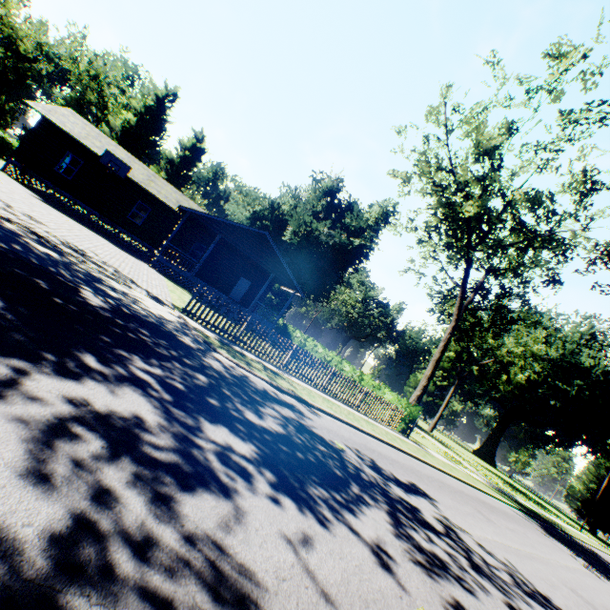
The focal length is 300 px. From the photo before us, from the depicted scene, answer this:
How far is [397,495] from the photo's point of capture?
22.0ft

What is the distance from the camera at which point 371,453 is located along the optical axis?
8961 millimetres

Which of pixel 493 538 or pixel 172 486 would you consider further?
pixel 493 538

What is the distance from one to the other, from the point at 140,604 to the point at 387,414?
16.8m

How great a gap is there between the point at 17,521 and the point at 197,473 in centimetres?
160

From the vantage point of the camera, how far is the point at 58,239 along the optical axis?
10305 millimetres

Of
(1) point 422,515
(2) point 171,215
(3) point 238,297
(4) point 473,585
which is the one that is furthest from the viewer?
(3) point 238,297

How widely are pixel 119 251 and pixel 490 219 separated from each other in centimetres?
2301

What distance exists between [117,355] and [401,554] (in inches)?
198

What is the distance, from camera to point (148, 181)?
24.1m

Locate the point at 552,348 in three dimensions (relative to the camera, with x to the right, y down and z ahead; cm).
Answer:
(4346, 762, 5359)

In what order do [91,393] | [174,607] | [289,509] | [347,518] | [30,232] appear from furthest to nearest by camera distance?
1. [30,232]
2. [347,518]
3. [289,509]
4. [91,393]
5. [174,607]

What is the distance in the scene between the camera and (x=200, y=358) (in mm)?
7223

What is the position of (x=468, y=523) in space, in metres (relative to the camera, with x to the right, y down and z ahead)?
(4.35, 5.82, 8.11)

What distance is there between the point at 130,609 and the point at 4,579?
652 millimetres

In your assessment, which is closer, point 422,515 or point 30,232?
point 422,515

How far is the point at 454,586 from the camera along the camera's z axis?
170 inches

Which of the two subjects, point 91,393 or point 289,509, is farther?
point 289,509

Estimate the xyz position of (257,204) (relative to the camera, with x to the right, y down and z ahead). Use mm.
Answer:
(-6439, -13723, 41625)

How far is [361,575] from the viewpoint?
329 cm

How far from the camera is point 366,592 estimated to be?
3.08m

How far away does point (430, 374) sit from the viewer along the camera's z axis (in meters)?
20.8

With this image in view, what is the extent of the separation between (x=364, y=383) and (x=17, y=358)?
1995 centimetres
